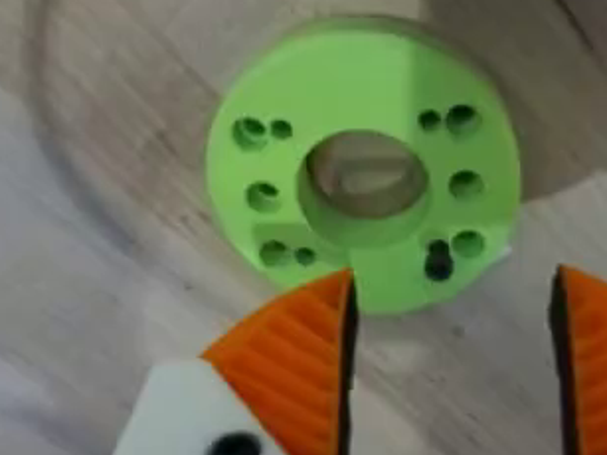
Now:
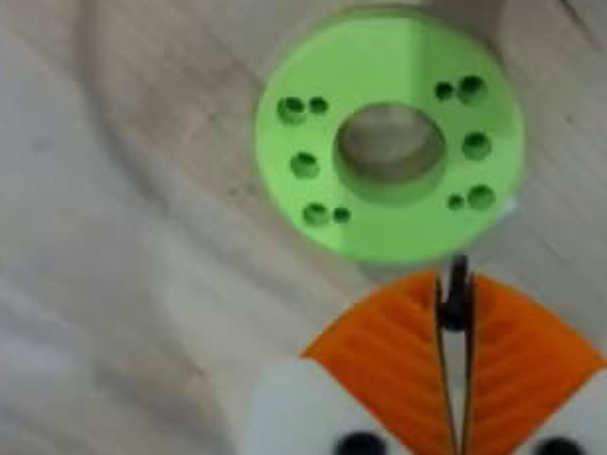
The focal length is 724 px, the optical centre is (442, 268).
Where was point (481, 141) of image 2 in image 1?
[471, 179]
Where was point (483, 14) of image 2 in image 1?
[481, 34]
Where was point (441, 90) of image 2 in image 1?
[426, 119]
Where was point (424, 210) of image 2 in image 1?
[401, 255]
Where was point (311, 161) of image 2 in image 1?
[272, 192]
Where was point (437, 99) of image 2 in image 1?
[422, 130]
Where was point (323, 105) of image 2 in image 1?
[287, 129]
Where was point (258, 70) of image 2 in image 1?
[215, 84]
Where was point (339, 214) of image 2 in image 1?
[301, 254]
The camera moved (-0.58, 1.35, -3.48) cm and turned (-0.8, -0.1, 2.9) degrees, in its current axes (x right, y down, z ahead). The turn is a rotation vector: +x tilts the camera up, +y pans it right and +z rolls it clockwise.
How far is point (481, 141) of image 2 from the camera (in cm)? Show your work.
Match in image 1: (471, 179)
Lens distortion: small
Without the rotation = (471, 179) rotated by (0.8, 0.1, -2.9) degrees = (468, 167)
Disparity in y = 167 - 141 = 26 px
Pixels from centre = 167 - 268 = -101 px
Depth = (focal length * move down - pixels from centre * move ahead) / disparity = (724 * 1.35 - (-101) * (-3.48)) / 26 = (977.4 - 351.48) / 26 = 625.92 / 26 = 24.1 cm
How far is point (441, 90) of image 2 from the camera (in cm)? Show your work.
Match in image 1: (426, 119)
Lens distortion: small
Without the rotation = (426, 119) rotated by (0.8, 0.1, -2.9) degrees = (419, 109)
Disparity in x = 419 - 441 = -22 px
Pixels from centre = 419 - 442 = -23 px
Depth = (focal length * move right - pixels from centre * move ahead) / disparity = (724 * (-0.58) - (-23) * (-3.48)) / (-22) = (-419.92 - 80.04) / (-22) = -499.96 / (-22) = 22.7 cm
